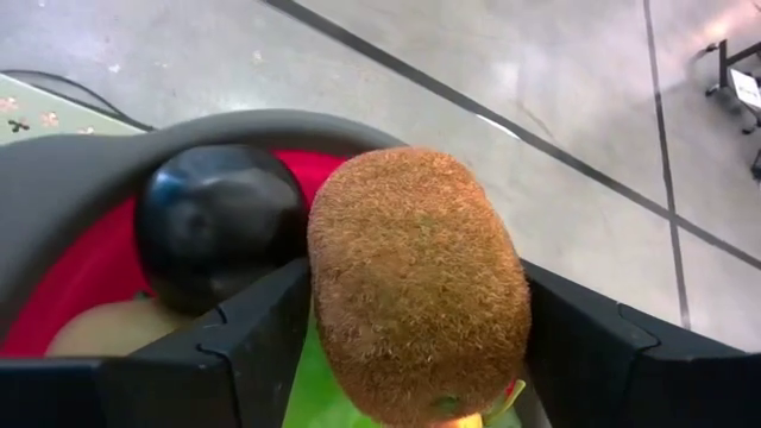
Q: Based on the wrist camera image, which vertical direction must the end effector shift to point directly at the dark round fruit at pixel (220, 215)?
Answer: up
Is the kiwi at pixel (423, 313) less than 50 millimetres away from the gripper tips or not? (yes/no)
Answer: yes
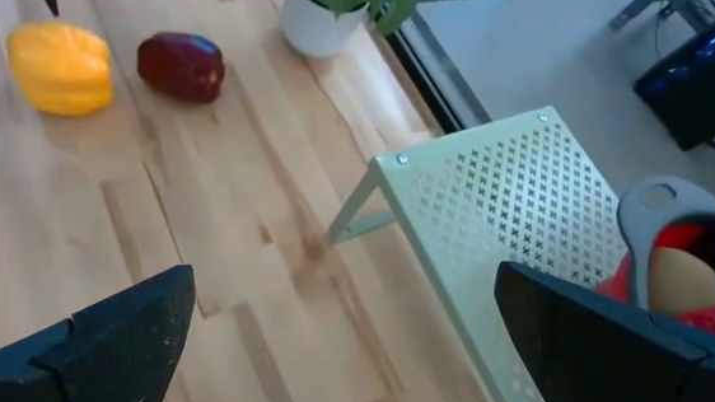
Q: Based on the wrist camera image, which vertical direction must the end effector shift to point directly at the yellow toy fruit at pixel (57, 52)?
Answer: up
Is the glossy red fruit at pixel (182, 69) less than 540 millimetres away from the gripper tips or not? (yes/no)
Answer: yes
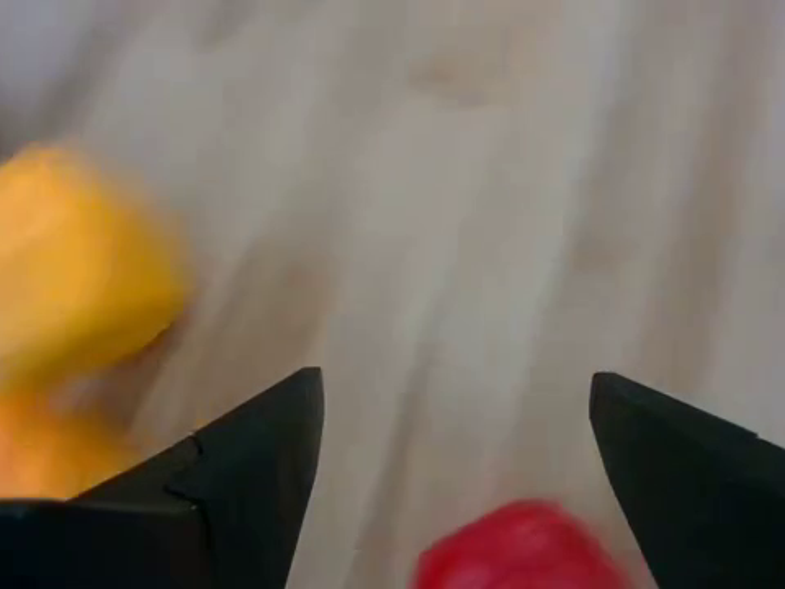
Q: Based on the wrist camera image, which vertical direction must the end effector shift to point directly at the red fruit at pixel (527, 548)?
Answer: down
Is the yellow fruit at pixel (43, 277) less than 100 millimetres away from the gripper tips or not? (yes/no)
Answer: no
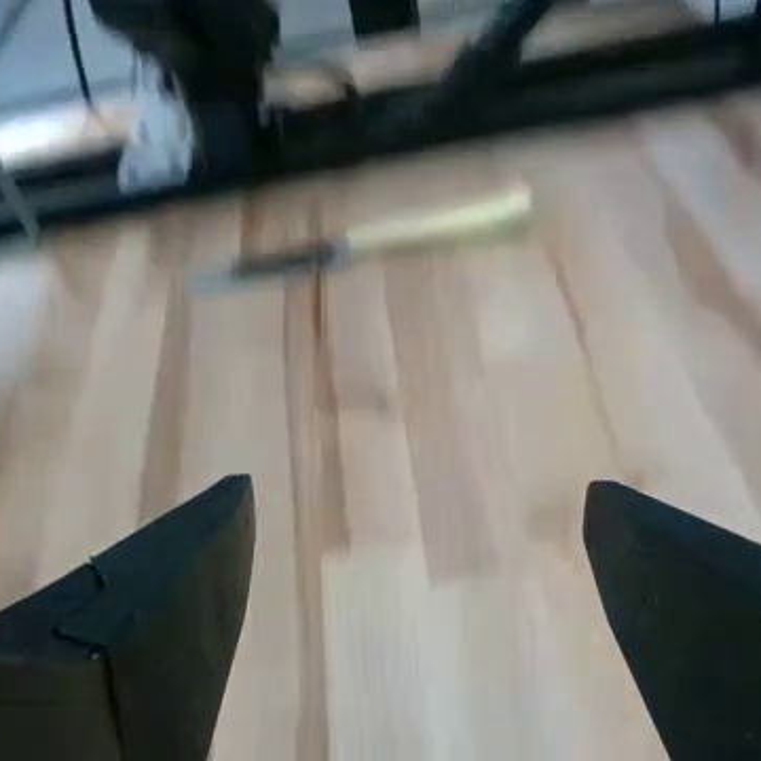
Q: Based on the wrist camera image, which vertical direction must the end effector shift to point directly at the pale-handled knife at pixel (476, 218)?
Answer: up
